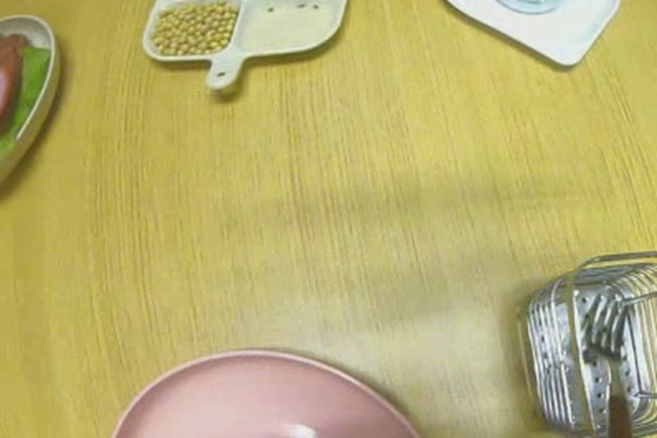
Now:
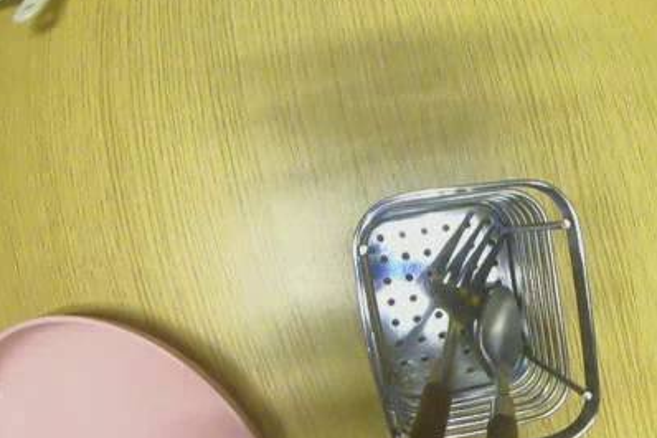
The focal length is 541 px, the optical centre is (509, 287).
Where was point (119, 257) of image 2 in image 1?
[305, 308]
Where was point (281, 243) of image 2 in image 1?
[453, 307]
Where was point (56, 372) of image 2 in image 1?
[229, 402]
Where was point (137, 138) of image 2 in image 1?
[326, 210]
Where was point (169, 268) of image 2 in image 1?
[353, 323]
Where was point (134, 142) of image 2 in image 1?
[323, 214]
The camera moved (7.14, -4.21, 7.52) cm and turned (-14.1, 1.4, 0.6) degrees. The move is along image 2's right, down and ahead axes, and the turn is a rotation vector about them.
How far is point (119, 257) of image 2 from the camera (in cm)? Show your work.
Same point in image 1: (305, 308)
Lens distortion: too large to triangulate
Estimated depth: about 22.9 cm
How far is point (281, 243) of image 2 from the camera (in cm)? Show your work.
Same point in image 1: (453, 307)
Lens distortion: too large to triangulate
Estimated depth: about 25.5 cm
